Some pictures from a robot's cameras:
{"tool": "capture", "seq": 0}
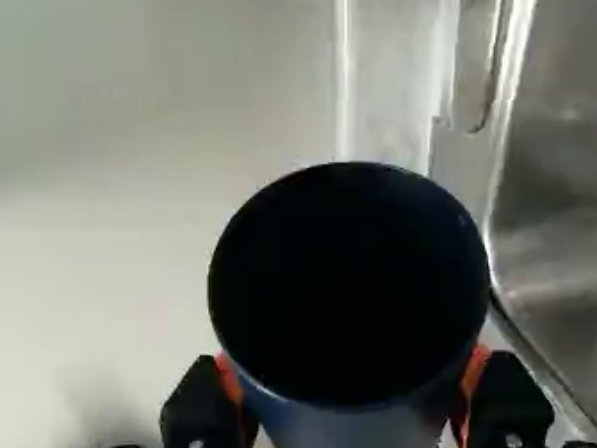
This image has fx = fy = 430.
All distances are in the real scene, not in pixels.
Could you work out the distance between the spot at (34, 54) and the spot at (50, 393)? approximately 15.9 inches
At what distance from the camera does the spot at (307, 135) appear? approximately 18.1 inches
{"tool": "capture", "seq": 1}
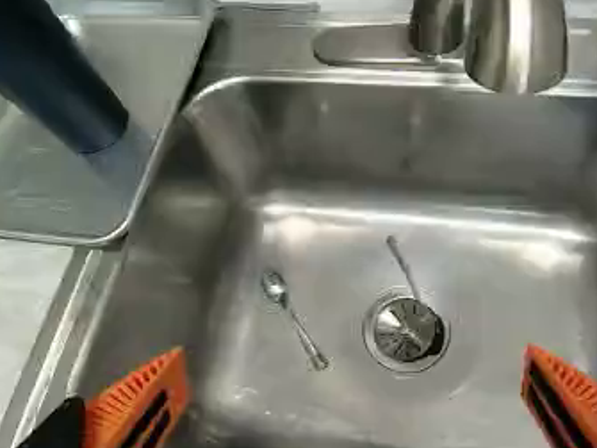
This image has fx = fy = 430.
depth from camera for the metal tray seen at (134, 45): approximately 21.3 inches
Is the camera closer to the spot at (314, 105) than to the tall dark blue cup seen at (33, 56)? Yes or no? no
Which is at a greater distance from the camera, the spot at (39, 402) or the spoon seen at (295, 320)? the spoon seen at (295, 320)
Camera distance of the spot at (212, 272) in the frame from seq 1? approximately 22.2 inches
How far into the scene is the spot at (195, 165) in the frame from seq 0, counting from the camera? approximately 17.9 inches
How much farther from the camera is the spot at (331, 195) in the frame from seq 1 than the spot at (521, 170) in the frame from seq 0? 10.6 inches
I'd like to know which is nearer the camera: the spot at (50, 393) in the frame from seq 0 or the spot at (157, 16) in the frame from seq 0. the spot at (157, 16) in the frame from seq 0
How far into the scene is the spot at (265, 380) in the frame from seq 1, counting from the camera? approximately 21.3 inches
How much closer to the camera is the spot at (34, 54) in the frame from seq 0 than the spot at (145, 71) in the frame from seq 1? 5.2 inches
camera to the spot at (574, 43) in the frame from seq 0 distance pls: approximately 11.5 inches
